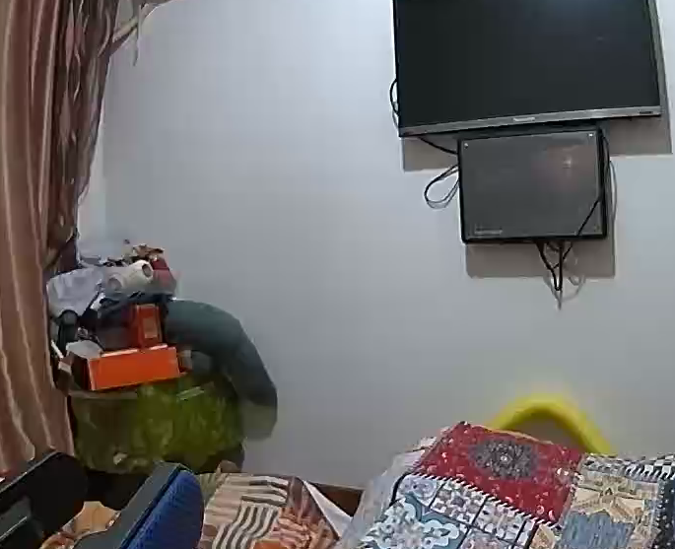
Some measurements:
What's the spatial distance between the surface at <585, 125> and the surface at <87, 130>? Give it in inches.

about 74 in

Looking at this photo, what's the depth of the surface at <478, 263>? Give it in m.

about 1.67 m

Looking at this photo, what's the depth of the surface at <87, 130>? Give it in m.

about 2.29 m

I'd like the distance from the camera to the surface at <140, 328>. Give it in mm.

about 1729 mm

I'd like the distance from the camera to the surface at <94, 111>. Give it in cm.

about 232 cm

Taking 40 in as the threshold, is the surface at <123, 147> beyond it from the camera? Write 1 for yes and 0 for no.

1

